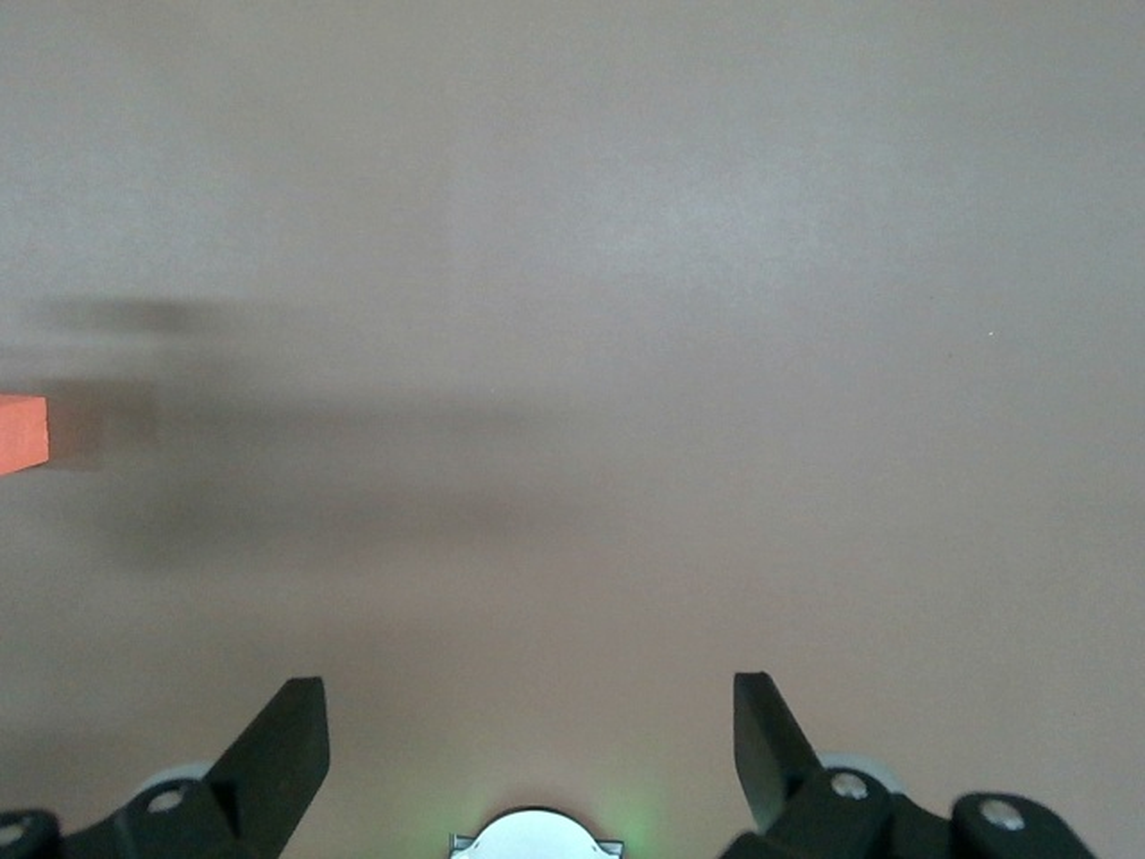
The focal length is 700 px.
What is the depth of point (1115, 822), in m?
0.737
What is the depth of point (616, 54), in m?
0.594
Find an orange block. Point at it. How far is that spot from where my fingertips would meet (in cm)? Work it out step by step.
Where the fingertips would meet: pixel (531, 684), depth ~ 16.4 cm
Orange block: pixel (22, 412), depth ~ 63.6 cm
Ahead = object depth - fingertip depth = 63.6 - 16.4 = 47.2 cm
Right of the fingertips ~ -50.4 cm
Down from the fingertips ~ -7.8 cm
Total distance = sqrt(ahead**2 + right**2 + down**2) = sqrt(47.2**2 + (-50.4)**2 + (-7.8)**2) = 69.5 cm
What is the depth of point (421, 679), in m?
0.721
